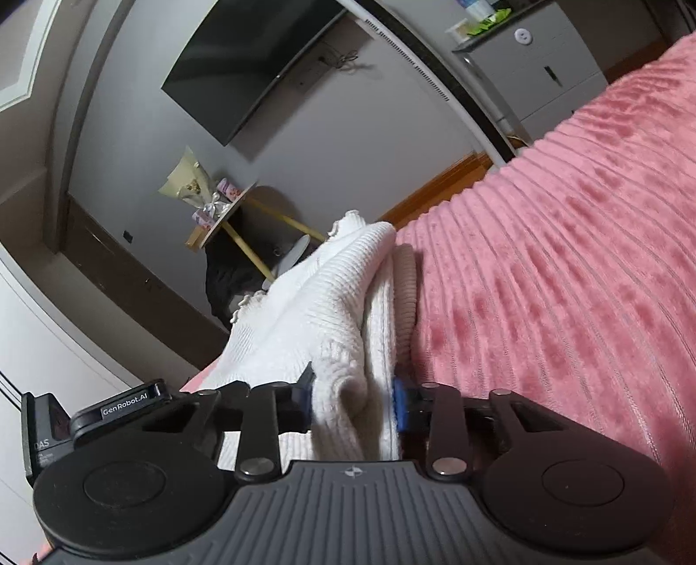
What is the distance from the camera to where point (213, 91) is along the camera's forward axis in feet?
4.394

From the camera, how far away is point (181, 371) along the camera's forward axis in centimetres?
318.2

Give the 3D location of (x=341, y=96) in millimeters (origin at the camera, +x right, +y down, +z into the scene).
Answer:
(-34, -902, 1402)

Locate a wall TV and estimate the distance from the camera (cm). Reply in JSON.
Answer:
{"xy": [248, 63], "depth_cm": 123.7}

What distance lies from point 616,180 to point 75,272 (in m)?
4.053

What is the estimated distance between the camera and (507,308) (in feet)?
0.458

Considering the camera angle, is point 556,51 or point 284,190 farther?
point 284,190

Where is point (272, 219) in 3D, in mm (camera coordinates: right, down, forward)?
(-443, -370, 1850)

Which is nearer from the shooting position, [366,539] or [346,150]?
[366,539]

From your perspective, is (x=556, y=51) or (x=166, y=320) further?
(x=166, y=320)

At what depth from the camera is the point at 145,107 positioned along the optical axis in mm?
1510

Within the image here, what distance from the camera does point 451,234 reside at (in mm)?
223

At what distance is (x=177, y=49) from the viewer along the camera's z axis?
4.188 ft

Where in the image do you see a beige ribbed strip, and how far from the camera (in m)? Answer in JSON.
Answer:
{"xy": [405, 282], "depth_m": 0.196}

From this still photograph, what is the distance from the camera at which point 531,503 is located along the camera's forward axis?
39mm

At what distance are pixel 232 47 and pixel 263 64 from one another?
0.660 feet

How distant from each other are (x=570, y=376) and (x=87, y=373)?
178.0 centimetres

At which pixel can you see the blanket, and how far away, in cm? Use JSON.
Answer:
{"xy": [568, 260], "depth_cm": 12.6}

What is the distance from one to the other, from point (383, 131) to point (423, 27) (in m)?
0.576

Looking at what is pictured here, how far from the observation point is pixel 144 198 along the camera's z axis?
1946 mm
